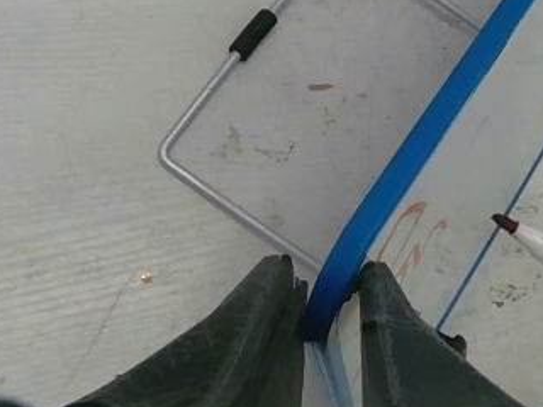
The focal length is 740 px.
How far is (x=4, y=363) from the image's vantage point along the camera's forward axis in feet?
1.00

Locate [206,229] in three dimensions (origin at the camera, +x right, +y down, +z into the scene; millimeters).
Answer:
(-28, 12, 335)

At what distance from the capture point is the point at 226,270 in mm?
333

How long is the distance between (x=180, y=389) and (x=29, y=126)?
265 mm

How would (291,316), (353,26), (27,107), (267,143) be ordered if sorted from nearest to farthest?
1. (291,316)
2. (27,107)
3. (267,143)
4. (353,26)

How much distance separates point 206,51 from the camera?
0.35 meters

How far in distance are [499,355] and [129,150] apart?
0.20 meters

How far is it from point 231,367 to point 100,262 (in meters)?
0.24

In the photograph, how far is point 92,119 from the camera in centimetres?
33.3

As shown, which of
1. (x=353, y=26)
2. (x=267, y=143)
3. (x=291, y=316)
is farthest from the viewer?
(x=353, y=26)

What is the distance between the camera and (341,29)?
37.0 cm

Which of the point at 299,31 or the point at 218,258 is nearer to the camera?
the point at 218,258

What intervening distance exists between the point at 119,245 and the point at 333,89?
0.416 ft

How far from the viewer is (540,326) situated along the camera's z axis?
14.26 inches

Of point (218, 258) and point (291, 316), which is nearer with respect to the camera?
point (291, 316)

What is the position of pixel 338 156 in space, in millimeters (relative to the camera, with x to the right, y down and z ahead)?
(34, -23, 356)

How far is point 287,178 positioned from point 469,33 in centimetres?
13.4

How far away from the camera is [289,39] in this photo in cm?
36.2

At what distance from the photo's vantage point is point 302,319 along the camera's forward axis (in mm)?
132

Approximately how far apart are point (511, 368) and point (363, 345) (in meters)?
0.28

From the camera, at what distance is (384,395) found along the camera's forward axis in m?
0.08

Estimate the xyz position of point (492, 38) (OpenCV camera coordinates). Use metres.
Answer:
(0.045, -0.034, 0.145)

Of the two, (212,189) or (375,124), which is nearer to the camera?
(212,189)
